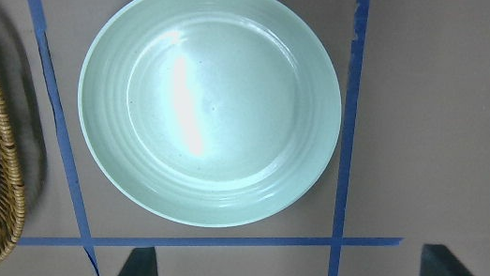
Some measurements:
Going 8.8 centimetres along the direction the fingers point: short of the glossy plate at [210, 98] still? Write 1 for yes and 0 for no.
1
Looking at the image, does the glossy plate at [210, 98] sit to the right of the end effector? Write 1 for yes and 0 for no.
0
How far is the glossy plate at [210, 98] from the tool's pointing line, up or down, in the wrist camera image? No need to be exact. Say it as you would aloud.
up: four centimetres
